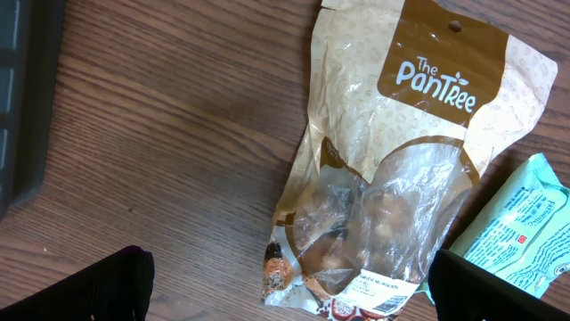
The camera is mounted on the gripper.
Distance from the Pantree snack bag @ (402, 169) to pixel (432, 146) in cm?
2.2

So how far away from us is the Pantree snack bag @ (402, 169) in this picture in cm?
17.4

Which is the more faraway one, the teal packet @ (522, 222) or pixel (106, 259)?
teal packet @ (522, 222)

